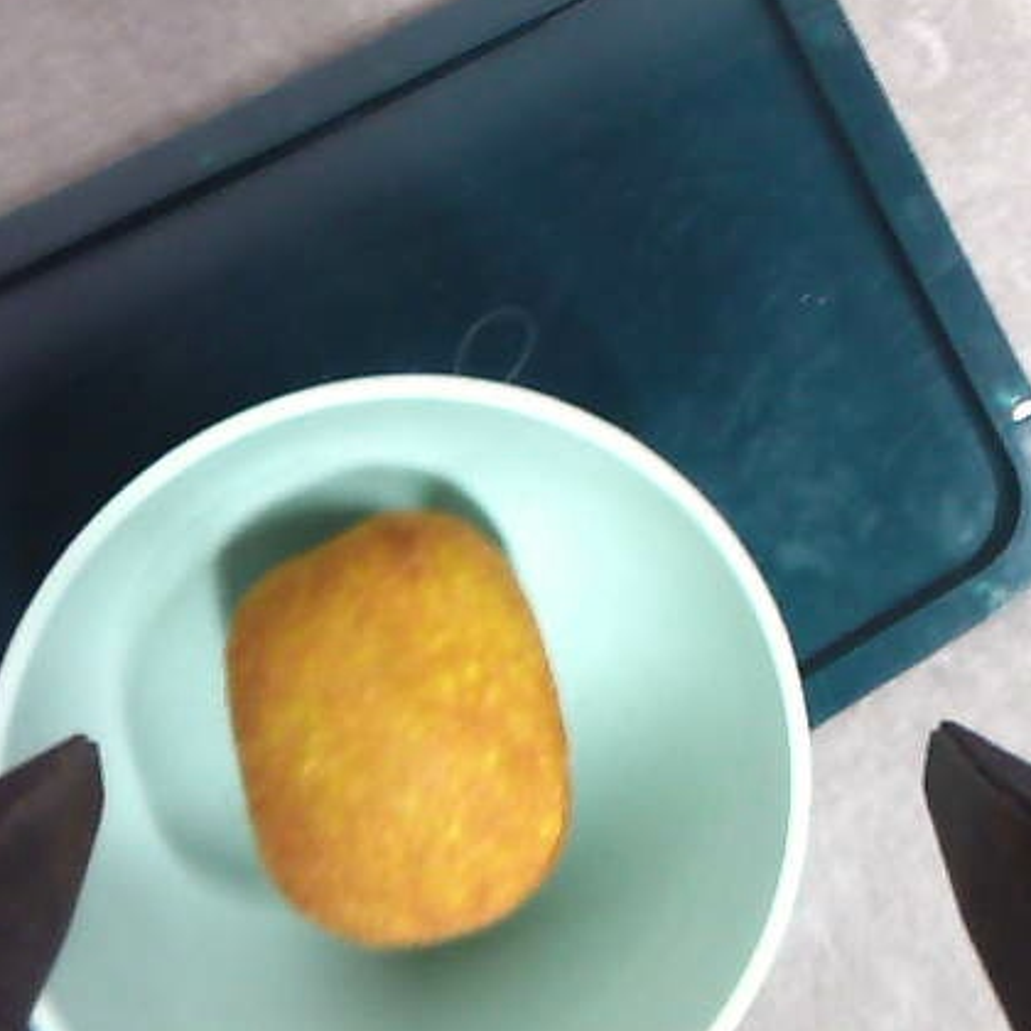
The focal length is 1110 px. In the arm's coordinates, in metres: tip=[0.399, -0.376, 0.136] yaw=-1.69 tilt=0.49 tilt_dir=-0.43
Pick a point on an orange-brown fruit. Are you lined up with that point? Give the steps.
Orange-brown fruit: at (393, 705)
Going straight down, the gripper lands at: (469, 714)
Gap right in the image ~ -0.011 m
Gap up in the image ~ 0.002 m
Image right, in the arm's axes = (cos(yaw), sin(yaw)) = (cos(-1.69), sin(-1.69)) = (-0.119, -0.993)
Image up, in the arm's axes = (-sin(yaw), cos(yaw)) = (0.993, -0.119)
Move = gap right * image right + gap up * image up = -0.011 * (-0.119, -0.993) + 0.002 * (0.993, -0.119) = (0.003, 0.011) m
Goal = tip + move = (0.399, -0.376) + (0.003, 0.011) = (0.402, -0.365) m
Length of the move = sqrt(0.003**2 + 0.011**2) = 0.011 m
Lined up (within 0.02 m)? 0.011 < 0.02, so yes
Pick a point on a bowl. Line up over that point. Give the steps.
Bowl: at (624, 975)
Going straight down, the gripper lands at: (469, 714)
Gap right in the image ~ 0.028 m
Gap up in the image ~ -0.045 m
Image right, in the arm's axes = (cos(yaw), sin(yaw)) = (cos(-1.69), sin(-1.69)) = (-0.119, -0.993)
Image up, in the arm's axes = (-sin(yaw), cos(yaw)) = (0.993, -0.119)
Move = gap right * image right + gap up * image up = 0.028 * (-0.119, -0.993) + (-0.045) * (0.993, -0.119) = (-0.048, -0.022) m
Goal = tip + move = (0.399, -0.376) + (-0.048, -0.022) = (0.351, -0.398) m
Length of the move = sqrt((-0.048)**2 + (-0.022)**2) = 0.053 m
Lined up before moving (within 0.02 m)? 0.053 >= 0.02, so no
